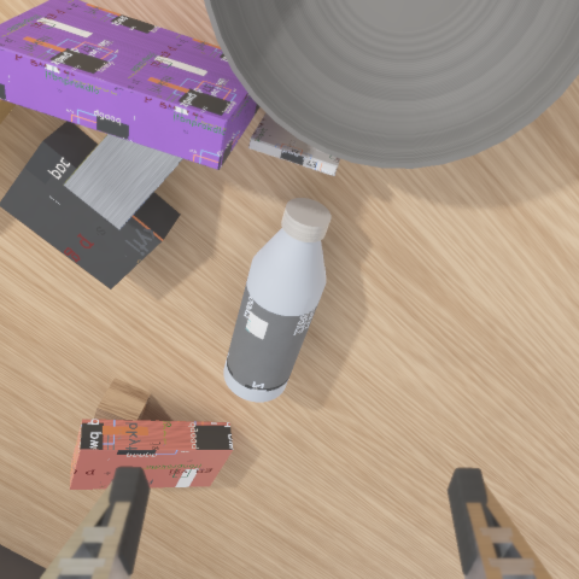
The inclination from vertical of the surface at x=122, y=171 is 58°.
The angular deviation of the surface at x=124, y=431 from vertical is 0°.
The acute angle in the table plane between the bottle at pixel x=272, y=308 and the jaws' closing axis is 76°.
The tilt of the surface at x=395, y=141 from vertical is 25°.
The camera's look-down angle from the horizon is 48°.
